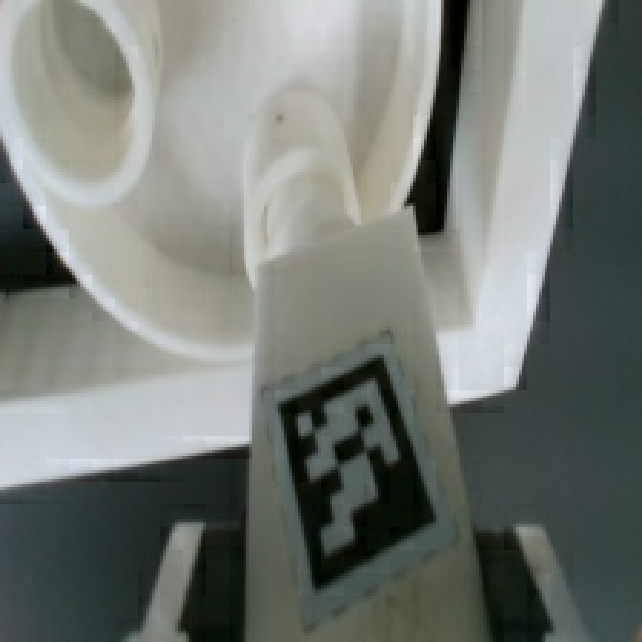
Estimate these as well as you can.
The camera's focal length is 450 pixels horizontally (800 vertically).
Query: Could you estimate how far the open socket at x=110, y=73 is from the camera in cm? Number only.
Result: 12.5
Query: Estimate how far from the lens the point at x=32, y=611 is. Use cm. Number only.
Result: 21.6
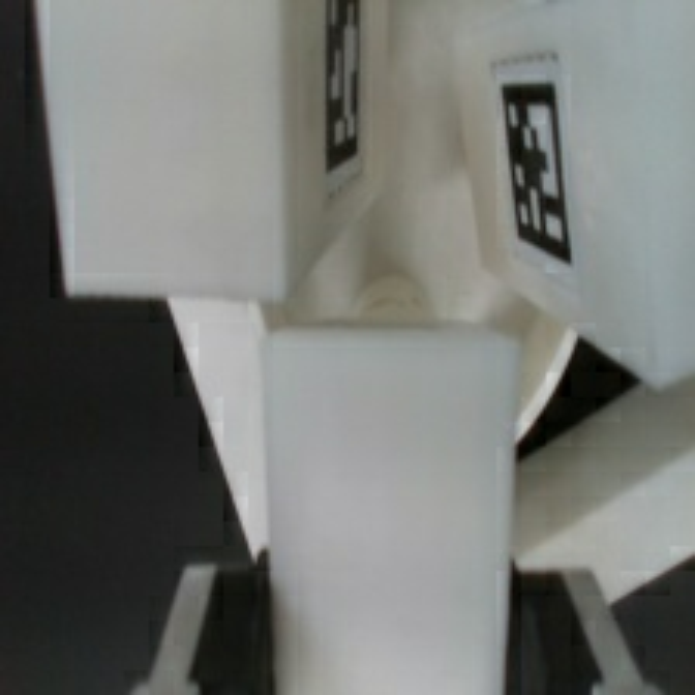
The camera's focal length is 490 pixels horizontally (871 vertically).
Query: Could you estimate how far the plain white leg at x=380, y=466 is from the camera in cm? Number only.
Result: 7.4
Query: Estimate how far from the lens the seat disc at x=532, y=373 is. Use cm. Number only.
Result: 15.4
